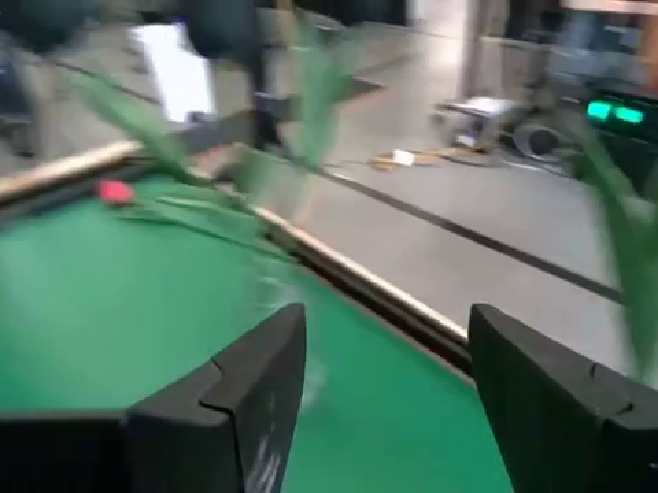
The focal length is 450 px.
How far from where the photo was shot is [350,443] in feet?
1.14

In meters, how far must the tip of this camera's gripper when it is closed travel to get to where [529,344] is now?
0.04

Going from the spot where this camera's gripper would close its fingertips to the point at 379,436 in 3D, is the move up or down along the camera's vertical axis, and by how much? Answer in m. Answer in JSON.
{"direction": "down", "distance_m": 0.133}

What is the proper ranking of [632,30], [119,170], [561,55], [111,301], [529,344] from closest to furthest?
1. [529,344]
2. [111,301]
3. [119,170]
4. [632,30]
5. [561,55]

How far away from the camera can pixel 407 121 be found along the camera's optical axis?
3.53m

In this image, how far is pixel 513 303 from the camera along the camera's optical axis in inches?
69.70

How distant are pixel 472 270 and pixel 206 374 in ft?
6.58

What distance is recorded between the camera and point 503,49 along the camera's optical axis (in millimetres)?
3196

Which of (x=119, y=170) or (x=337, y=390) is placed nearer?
(x=337, y=390)

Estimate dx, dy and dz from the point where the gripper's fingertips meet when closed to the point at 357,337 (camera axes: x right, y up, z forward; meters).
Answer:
(0.013, -0.071, 0.330)

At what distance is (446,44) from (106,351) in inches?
221.00

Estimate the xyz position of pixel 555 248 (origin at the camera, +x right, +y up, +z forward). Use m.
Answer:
(1.083, -0.010, 2.063)

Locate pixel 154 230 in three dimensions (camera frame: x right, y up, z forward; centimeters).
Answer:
(-23.9, 2.2, 61.7)

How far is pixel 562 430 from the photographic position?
6.4cm

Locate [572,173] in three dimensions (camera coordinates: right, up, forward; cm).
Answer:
(151.1, 45.5, 267.7)

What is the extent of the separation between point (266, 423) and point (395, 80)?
4.70 m

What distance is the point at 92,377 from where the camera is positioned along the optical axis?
412 millimetres

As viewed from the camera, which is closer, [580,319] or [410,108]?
[580,319]

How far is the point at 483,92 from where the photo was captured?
11.314ft

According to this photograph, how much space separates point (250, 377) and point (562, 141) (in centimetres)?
324.3

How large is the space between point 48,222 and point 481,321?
70.3 centimetres

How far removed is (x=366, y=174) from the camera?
110.28 inches

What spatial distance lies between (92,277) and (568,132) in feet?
9.94

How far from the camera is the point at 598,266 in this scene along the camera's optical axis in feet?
6.33

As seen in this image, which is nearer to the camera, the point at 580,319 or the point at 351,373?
the point at 351,373

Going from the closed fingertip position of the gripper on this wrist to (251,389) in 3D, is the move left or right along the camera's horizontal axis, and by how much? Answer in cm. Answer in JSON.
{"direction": "left", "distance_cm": 2.6}

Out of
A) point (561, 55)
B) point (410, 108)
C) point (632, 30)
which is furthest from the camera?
point (410, 108)
